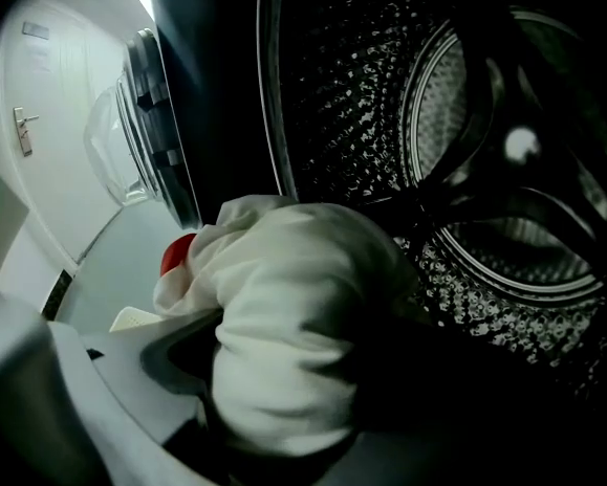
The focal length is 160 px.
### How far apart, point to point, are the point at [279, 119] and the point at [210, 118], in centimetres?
6.6cm

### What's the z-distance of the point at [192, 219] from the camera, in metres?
0.246m

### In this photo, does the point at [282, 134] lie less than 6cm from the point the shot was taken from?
no

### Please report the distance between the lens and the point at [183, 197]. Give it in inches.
8.0in

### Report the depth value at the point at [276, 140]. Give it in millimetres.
139mm

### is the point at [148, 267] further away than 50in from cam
no

